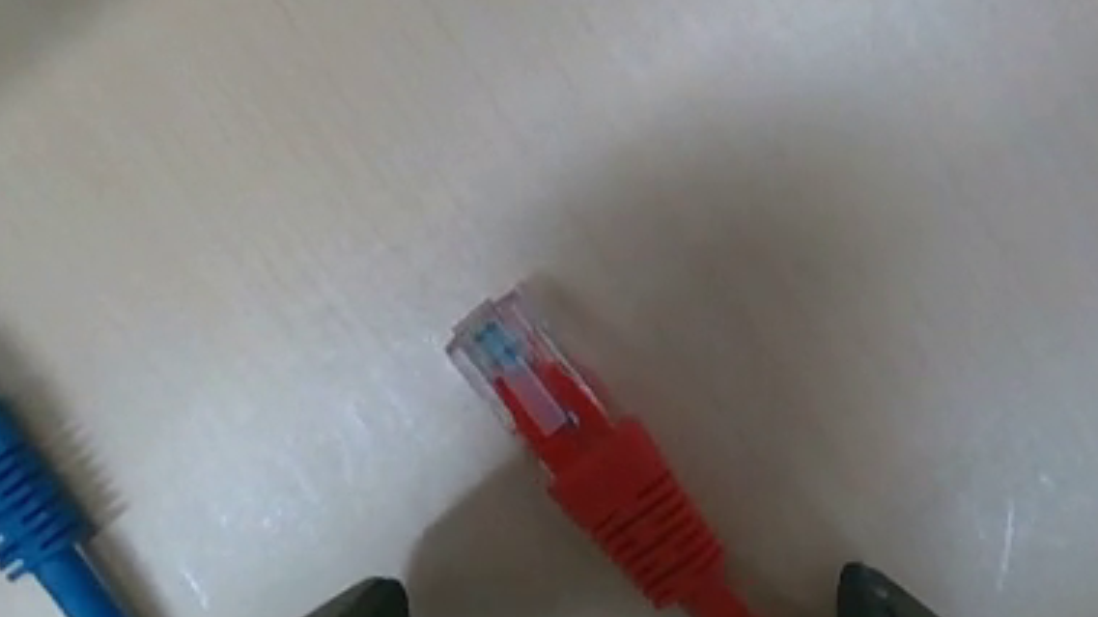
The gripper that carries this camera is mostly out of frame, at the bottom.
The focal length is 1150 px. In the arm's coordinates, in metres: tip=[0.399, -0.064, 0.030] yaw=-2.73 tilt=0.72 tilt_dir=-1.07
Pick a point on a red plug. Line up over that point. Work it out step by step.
Red plug: pixel (618, 490)
Spot straight below the gripper: (626, 588)
Offset right in the image ≈ 0.001 m
Offset up in the image ≈ 0.016 m
Image right, in the arm's axes = (cos(yaw), sin(yaw)) = (cos(-2.73), sin(-2.73)) = (-0.916, -0.400)
Image up, in the arm's axes = (-sin(yaw), cos(yaw)) = (0.400, -0.916)
Move = offset right * image right + offset up * image up = 0.001 * (-0.916, -0.400) + 0.016 * (0.400, -0.916) = (0.005, -0.015) m
Goal = tip + move = (0.399, -0.064) + (0.005, -0.015) = (0.404, -0.079) m
Distance to move = sqrt(0.005^2 + (-0.015)^2) = 0.016 m
Lined up to begin with (within 0.02 m)? 0.016 < 0.02, so yes
